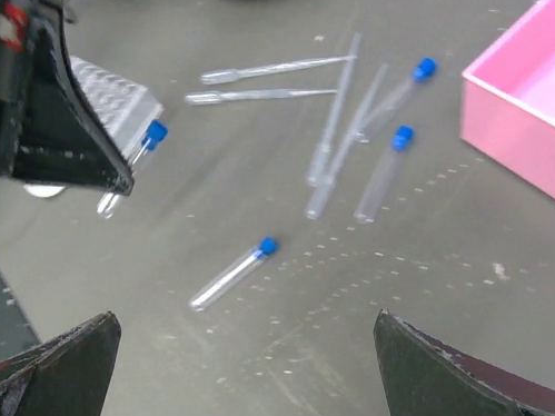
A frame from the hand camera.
**Question:** If the hand sits mid-frame, which side of it, right or left, has less room to spare because of the blue cap at pixel (426, 68)?
**Answer:** right

**Question:** Which side of the blue cap at pixel (426, 68) do I put my fingers on to slide it farther from the gripper, right or left, in the camera view?
**Answer:** left

